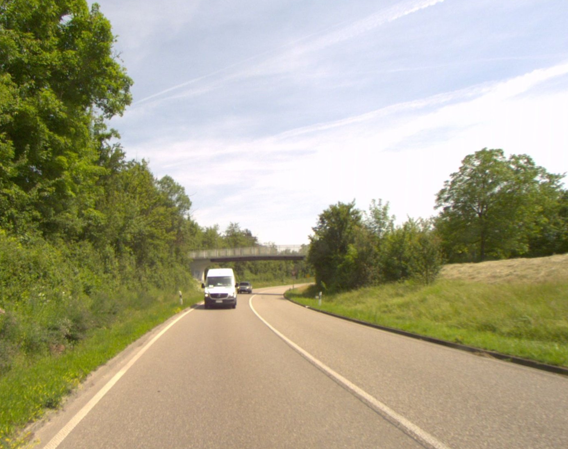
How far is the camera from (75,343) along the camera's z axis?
335 inches

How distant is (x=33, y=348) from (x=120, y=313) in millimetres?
5911

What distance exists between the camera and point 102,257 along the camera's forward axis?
18791mm

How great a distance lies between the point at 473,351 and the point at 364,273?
72.1 ft

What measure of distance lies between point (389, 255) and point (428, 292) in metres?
7.63

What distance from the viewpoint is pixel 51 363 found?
22.8 feet

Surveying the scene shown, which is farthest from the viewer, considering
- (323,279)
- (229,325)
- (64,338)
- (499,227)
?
(323,279)

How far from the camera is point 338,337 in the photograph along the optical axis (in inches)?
456

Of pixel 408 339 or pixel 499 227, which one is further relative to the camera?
pixel 499 227

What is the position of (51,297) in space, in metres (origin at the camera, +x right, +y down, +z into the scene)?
(-7.60, 2.26, 10.71)

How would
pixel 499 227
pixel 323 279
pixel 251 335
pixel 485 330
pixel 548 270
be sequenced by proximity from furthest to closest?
pixel 323 279, pixel 499 227, pixel 548 270, pixel 485 330, pixel 251 335

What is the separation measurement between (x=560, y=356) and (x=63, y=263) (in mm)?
14555

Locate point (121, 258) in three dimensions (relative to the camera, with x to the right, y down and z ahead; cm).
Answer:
(-1134, 219, 2420)

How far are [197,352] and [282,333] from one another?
4190mm

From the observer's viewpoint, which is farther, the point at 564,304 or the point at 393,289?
the point at 393,289

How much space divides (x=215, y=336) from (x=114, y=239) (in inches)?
648

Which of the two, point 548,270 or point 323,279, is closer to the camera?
point 548,270

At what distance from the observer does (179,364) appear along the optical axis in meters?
7.15

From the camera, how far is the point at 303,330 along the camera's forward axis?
1307 cm

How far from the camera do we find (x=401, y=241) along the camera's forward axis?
27.7 meters

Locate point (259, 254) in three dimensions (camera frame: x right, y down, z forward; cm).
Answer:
(-385, 415, 5274)

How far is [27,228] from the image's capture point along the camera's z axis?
11.7m

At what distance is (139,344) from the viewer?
9044 millimetres
